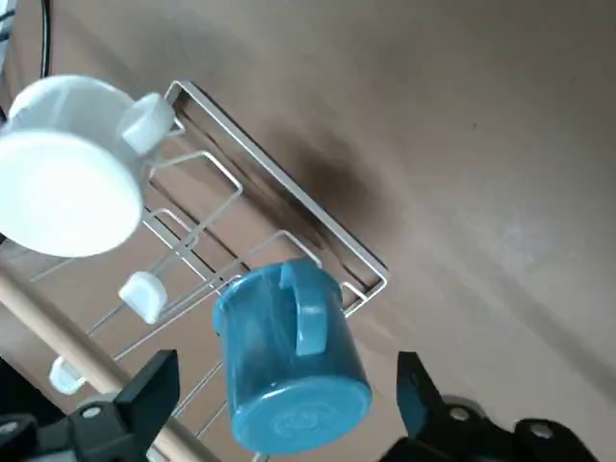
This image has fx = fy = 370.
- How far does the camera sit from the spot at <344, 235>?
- 30cm
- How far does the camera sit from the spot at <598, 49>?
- 21cm
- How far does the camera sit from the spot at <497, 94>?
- 23cm
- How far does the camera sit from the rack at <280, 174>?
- 30cm
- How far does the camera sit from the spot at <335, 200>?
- 30cm
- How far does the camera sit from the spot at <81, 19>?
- 31cm
